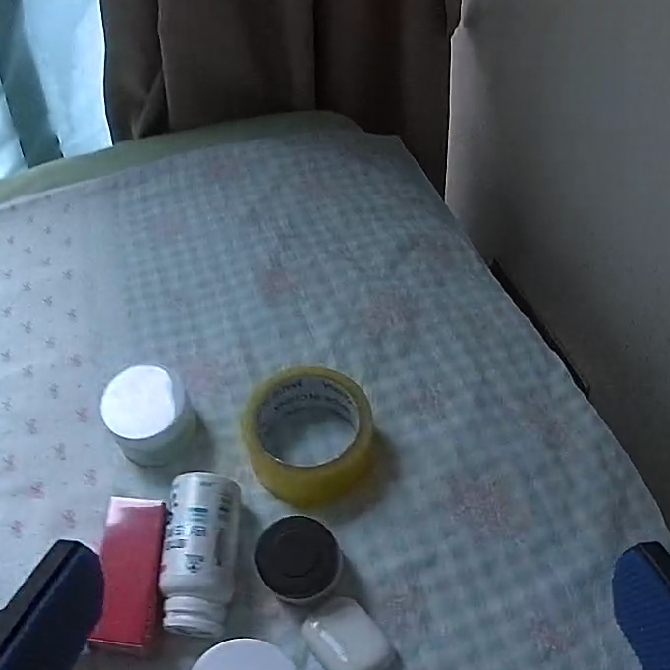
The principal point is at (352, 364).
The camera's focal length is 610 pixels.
Q: I need the 3D location of the yellow tape roll in the camera's coordinate frame (x right, y down, z forward). What is it in metres?
A: -0.037, 0.041, 0.470
Q: What is the position of the black-lidded jar in metres, measured from the camera along the axes x right, y down, z forward?
A: -0.036, 0.113, 0.372
Q: With the camera at the origin and axes x right, y down, z forward, what are the coordinates of the white bottle in metres?
A: -0.101, 0.111, 0.368
